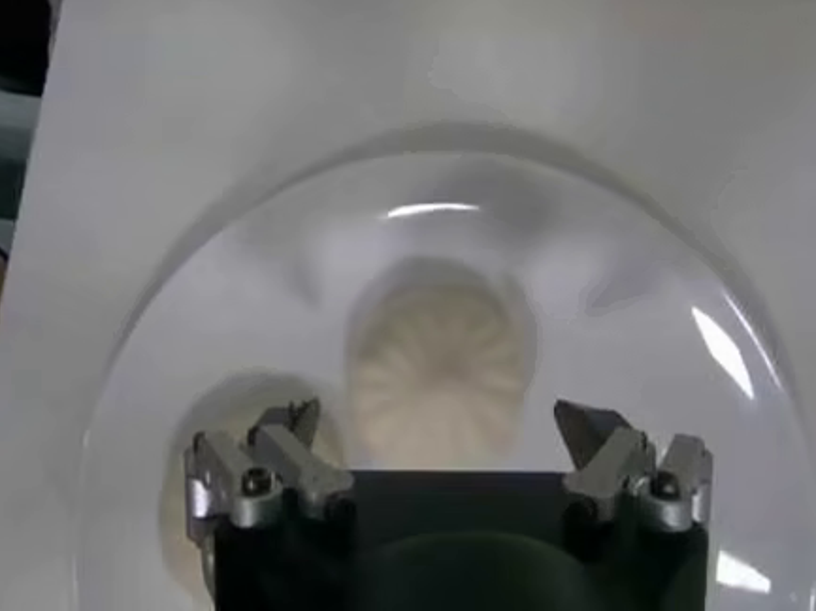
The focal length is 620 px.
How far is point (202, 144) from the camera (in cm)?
30.0
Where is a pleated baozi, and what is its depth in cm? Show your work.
Location: (441, 361)
Endpoints: (349, 376), (528, 376)
Span in the image = 528 - 349 = 179 px
True span ≈ 8.3 cm
Distance = focal length · true span / span in the image = 620 · 8.3 / 179 = 28.7 cm
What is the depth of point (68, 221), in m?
0.296
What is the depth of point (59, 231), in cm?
29.5
